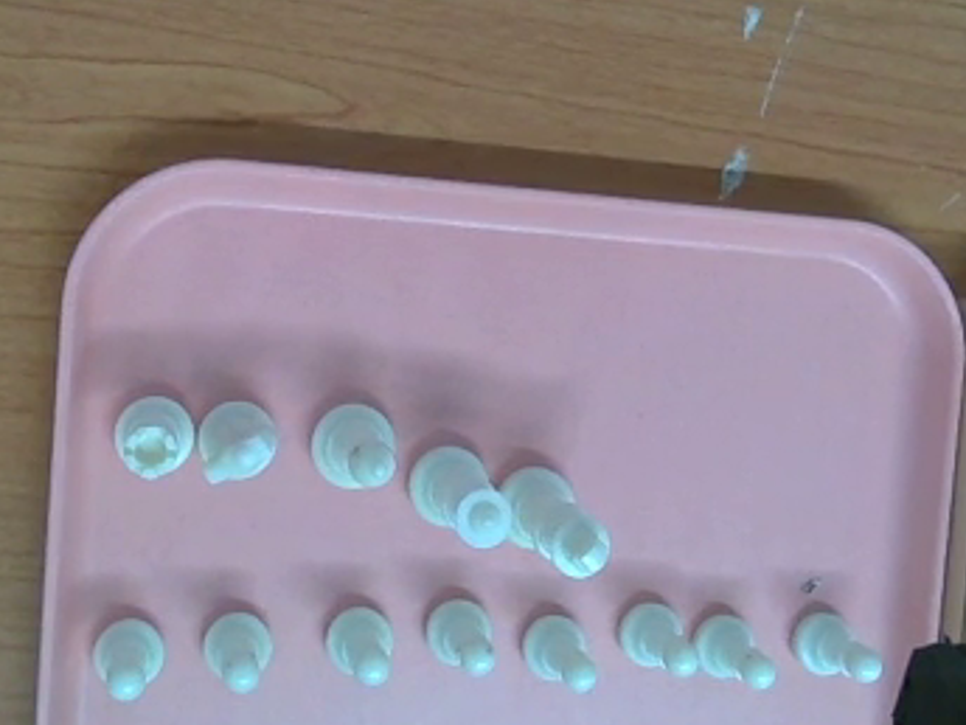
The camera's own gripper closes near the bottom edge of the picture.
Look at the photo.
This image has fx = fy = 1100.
The lateral move that lines the hand up with the pink tray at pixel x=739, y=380 is 8.8 centimetres to the right.
